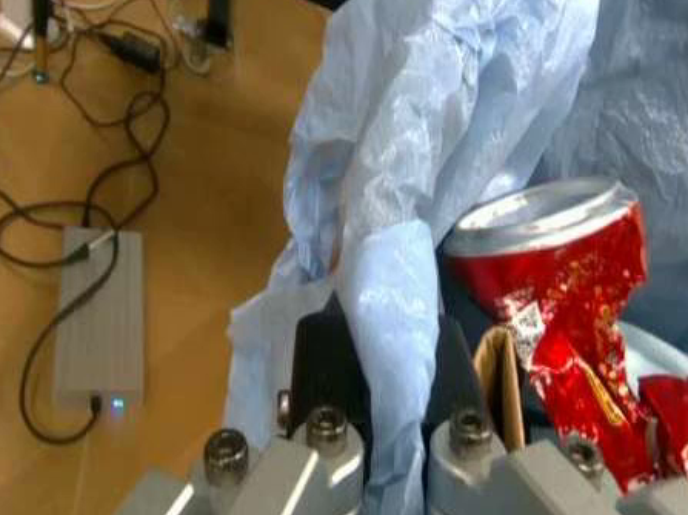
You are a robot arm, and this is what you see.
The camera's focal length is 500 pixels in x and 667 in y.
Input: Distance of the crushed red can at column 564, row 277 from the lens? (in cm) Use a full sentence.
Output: The estimated depth of the crushed red can at column 564, row 277 from the camera is 14 centimeters.
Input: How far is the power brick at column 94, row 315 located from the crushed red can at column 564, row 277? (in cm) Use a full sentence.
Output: The distance from the power brick at column 94, row 315 to the crushed red can at column 564, row 277 is 83 centimeters.
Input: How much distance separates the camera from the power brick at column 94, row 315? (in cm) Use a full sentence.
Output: From the lens, the power brick at column 94, row 315 is about 82 centimeters away.
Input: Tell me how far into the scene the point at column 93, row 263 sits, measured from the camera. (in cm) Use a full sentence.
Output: The depth of the point at column 93, row 263 is 86 centimeters.
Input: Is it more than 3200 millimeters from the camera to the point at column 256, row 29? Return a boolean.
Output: False
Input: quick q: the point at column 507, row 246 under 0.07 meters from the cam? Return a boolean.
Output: False
